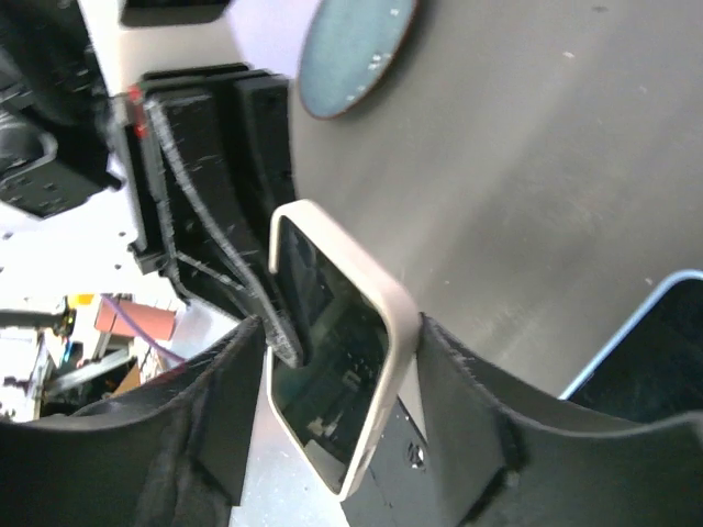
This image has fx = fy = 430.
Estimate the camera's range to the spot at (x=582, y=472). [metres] 0.049
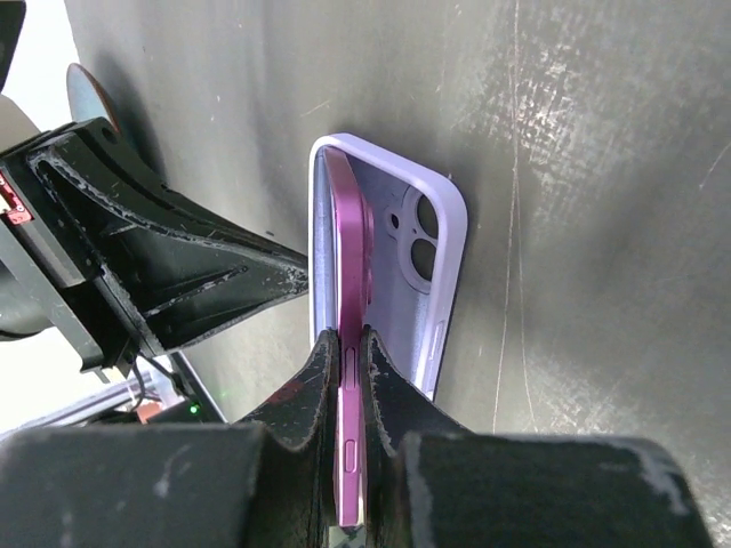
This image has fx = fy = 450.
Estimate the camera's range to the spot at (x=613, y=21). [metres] 0.093
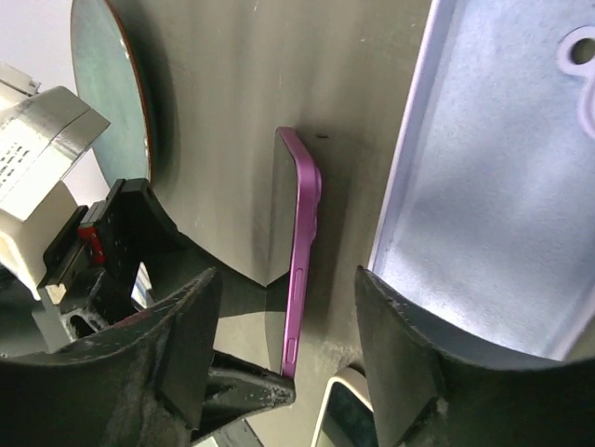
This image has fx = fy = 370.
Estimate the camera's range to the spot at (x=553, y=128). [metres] 0.106
